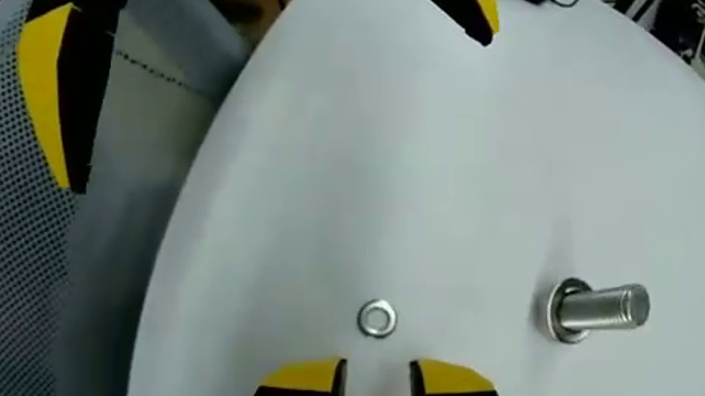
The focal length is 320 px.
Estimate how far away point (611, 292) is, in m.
0.106
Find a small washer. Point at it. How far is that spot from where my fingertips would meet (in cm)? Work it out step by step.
Where the fingertips would meet: pixel (374, 368), depth ≈ 12.5 cm
Small washer: pixel (378, 316), depth ≈ 15.3 cm
Ahead = object depth − fingertip depth = 15.3 − 12.5 = 2.8 cm
Right of the fingertips ≈ 0.3 cm
Down from the fingertips ≈ -1.5 cm
Total distance = √(ahead² + right² + down²) = √(2.8² + 0.3² + (-1.5)²) = 3.2 cm
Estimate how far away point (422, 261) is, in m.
0.162
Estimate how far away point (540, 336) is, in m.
0.152
